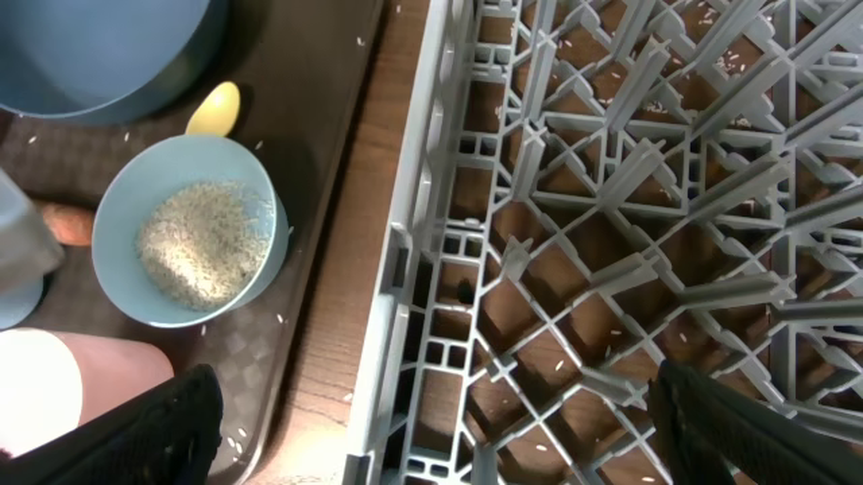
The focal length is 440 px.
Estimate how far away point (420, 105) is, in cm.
20.2
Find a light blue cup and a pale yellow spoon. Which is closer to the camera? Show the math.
Light blue cup: at (193, 159), depth ≈ 28.6 cm
Pale yellow spoon: at (213, 119), depth ≈ 31.6 cm
Depths: 28.6 < 31.6
Closer: light blue cup
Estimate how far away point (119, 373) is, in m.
0.24
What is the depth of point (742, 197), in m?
0.22
